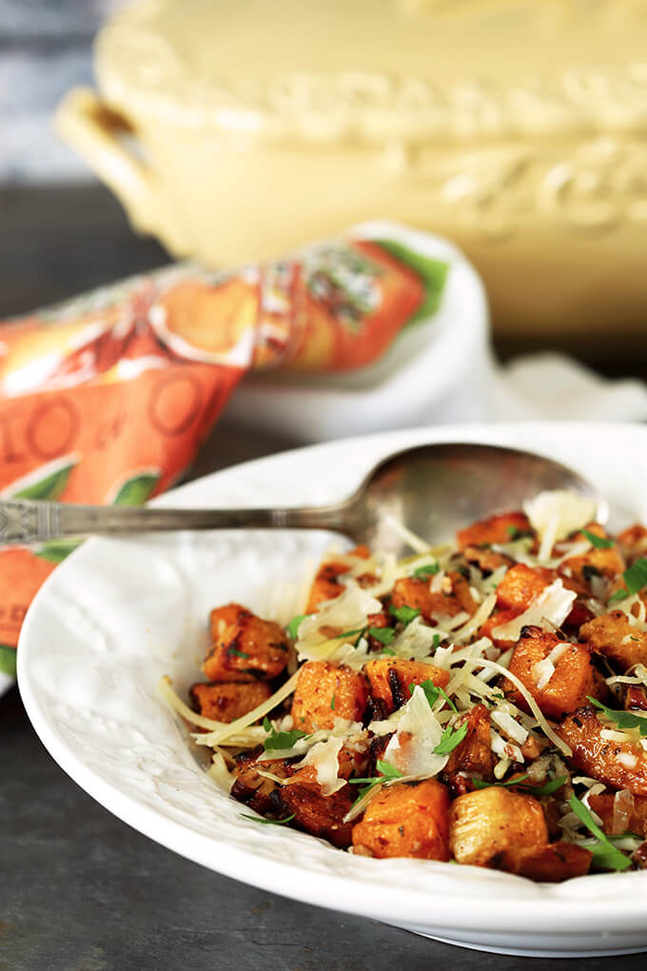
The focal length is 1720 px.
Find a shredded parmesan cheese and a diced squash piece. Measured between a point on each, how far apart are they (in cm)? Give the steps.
Shredded parmesan cheese: at (539, 612), depth ≈ 38.8 cm
Diced squash piece: at (561, 678), depth ≈ 36.7 cm
Difference across the image ≈ 1.3 cm
Depth difference = 38.8 - 36.7 = 2.1 cm
Distance = √(difference across the image² + depth difference²) = √(1.3² + 2.1²) = 2.5 cm
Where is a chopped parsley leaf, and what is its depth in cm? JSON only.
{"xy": [604, 843], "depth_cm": 34.2}
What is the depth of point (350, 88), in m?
0.554
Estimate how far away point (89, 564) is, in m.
0.420
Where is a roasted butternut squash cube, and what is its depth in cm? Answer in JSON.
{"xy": [406, 822], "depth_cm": 33.6}
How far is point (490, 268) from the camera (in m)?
0.589
